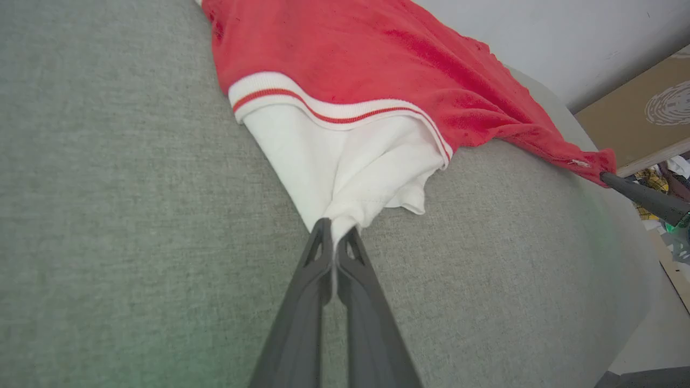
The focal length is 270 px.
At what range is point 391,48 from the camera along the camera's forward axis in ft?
0.720

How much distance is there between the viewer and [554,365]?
184 millimetres

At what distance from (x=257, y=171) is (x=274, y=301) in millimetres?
59

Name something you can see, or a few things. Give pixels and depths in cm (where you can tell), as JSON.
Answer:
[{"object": "white sleeve", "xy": [345, 167], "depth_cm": 13.8}, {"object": "cardboard box", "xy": [641, 113]}]

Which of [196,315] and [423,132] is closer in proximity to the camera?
[196,315]

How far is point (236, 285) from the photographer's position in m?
0.105

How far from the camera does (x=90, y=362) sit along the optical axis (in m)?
0.080

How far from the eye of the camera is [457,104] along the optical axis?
229mm

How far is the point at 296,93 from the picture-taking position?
0.135m

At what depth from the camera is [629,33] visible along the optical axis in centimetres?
70.3

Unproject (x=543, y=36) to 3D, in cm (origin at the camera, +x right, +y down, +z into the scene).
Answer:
(51.4, -38.6, 65.8)

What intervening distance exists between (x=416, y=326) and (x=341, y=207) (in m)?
0.079

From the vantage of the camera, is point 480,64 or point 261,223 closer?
point 261,223

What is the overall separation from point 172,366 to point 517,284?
0.682ft

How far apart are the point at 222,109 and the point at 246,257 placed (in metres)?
0.076

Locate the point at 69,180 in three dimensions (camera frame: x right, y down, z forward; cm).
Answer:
(-10.2, -0.2, 9.5)

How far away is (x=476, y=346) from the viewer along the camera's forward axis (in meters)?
0.153
